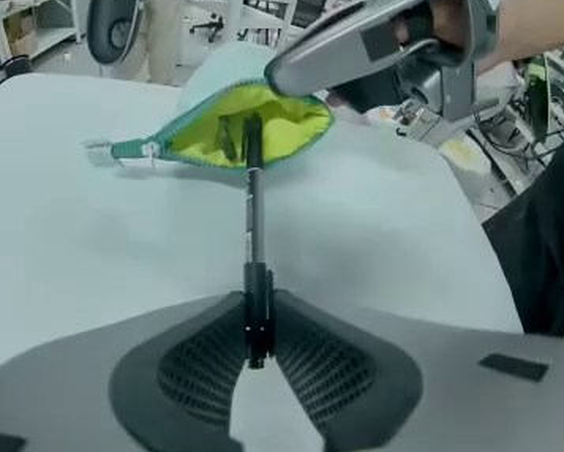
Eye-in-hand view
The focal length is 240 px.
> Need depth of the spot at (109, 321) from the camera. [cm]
Approx. 13 centimeters
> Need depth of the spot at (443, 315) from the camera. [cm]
Approx. 20 centimeters
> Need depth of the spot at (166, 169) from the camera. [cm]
Approx. 19 centimeters
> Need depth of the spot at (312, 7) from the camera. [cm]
Approx. 177 centimeters
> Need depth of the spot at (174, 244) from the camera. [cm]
Approx. 17 centimeters
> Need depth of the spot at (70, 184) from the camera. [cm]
Approx. 16 centimeters
